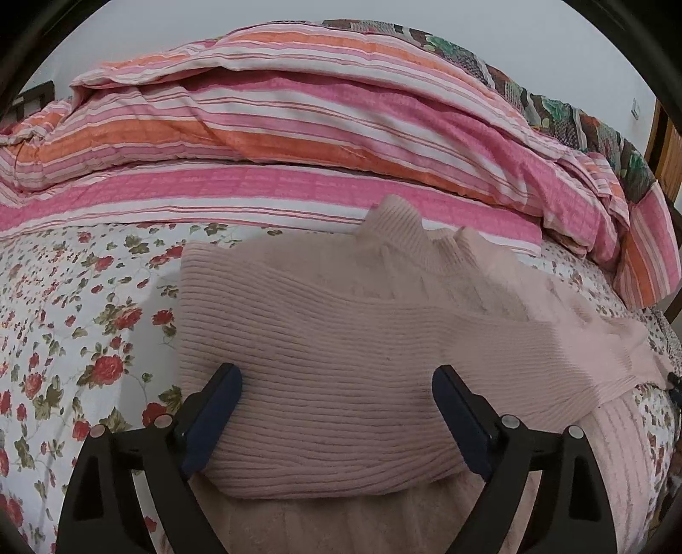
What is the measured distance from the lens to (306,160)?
0.882ft

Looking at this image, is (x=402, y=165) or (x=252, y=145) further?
(x=402, y=165)

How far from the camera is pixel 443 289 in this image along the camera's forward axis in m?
0.18

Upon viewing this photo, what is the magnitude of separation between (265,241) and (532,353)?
21.8 cm

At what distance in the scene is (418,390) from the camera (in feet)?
0.39

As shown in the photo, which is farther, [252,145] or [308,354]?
[252,145]

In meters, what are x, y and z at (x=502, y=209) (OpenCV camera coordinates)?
(0.241, -0.127, 0.313)

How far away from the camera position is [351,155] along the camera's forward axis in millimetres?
262

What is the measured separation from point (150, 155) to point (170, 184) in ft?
0.24

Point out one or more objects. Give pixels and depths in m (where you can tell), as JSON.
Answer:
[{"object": "pale pink ribbed knit sweater", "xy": [323, 353], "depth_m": 0.124}, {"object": "floral bedsheet", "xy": [63, 324]}]

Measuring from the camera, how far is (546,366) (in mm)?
139

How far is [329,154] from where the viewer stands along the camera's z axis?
0.855ft

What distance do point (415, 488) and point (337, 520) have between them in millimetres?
36

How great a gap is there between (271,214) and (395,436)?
20.1 cm

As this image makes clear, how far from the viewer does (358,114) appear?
226 mm

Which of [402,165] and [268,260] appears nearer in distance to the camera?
[268,260]

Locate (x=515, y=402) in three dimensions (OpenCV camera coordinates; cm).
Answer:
(10.6, 6.3, 12.0)

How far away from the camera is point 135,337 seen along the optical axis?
0.390ft
